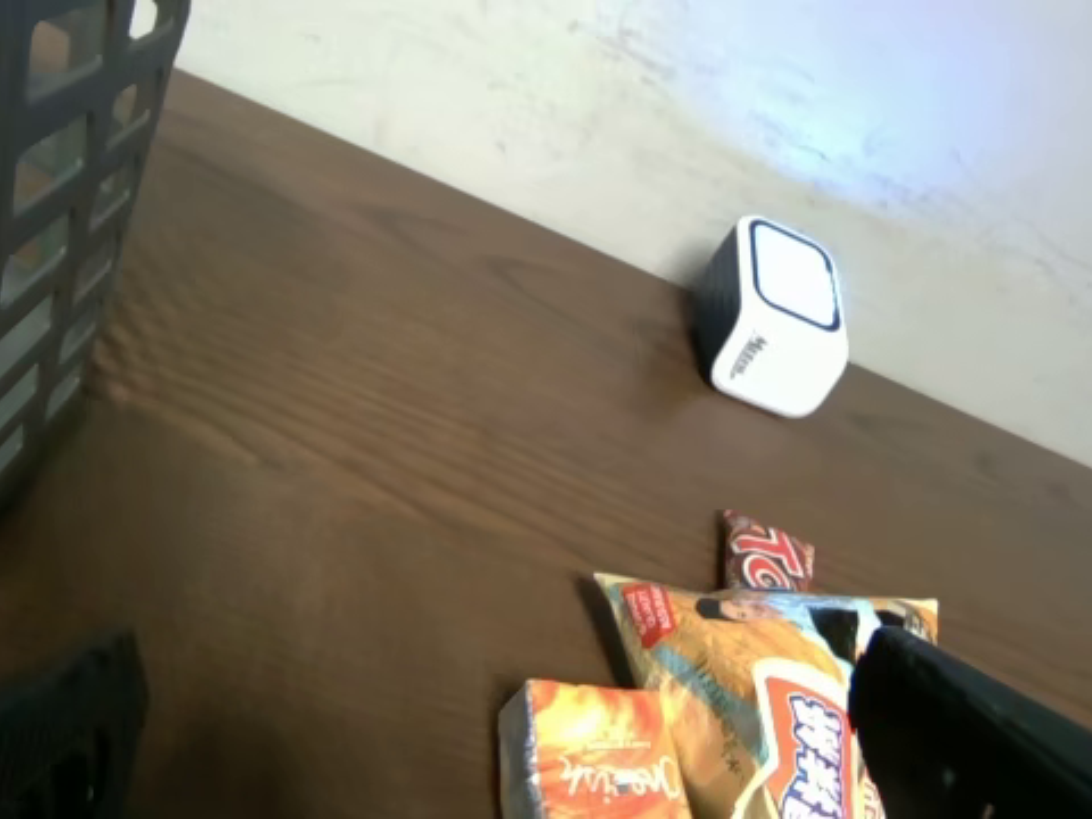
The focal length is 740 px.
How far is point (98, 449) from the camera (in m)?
0.269
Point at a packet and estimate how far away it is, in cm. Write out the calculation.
Location: (585, 747)
Edge pixels: (499, 749), (672, 749)
Apparent size = 672 - 499 = 173 px
Actual size ~ 5.5 cm
Distance from the camera = focal length * actual size / apparent size = 740 * 5.5 / 173 = 23.5 cm
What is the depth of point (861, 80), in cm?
50.9
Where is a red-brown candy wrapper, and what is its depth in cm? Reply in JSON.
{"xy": [767, 556], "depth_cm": 37.1}
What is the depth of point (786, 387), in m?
0.492
